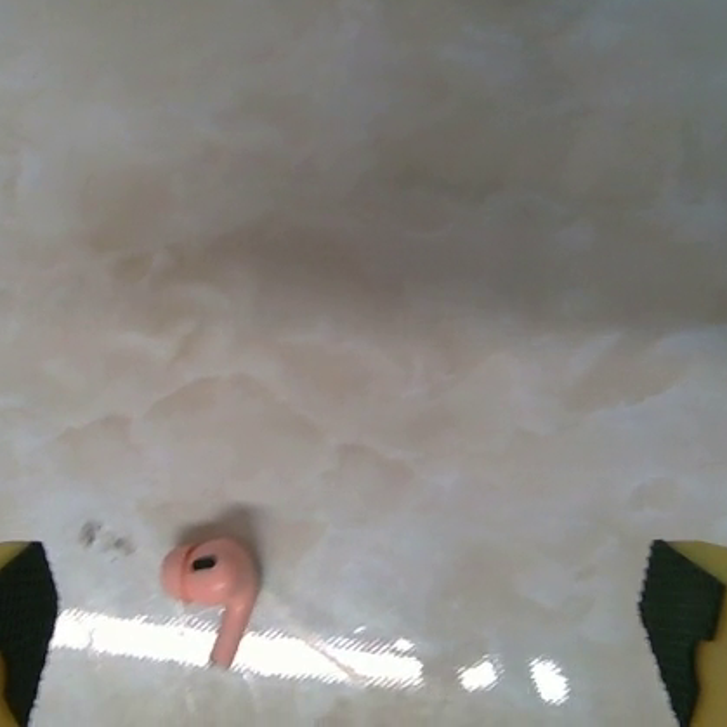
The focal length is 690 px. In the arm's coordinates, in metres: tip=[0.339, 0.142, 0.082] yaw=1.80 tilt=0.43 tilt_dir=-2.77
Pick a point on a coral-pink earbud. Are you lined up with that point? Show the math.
Coral-pink earbud: at (214, 571)
Where the gripper would land: (368, 455)
Error right in the image ≈ -0.034 m
Error up in the image ≈ -0.024 m
Image right, in the arm's axes = (cos(yaw), sin(yaw)) = (cos(1.80), sin(1.80)) = (-0.227, 0.974)
Image up, in the arm's axes = (-sin(yaw), cos(yaw)) = (-0.974, -0.227)
Move = error right × image right + error up × image up = -0.034 × (-0.227, 0.974) + (-0.024) × (-0.974, -0.227) = (0.031, -0.028) m
Target = tip + move = (0.339, 0.142) + (0.031, -0.028) = (0.370, 0.114) m
Length of the move = √(0.031² + (-0.028)²) = 0.042 m
Lined up (within 0.02 m)? 0.042 ≥ 0.02, so no
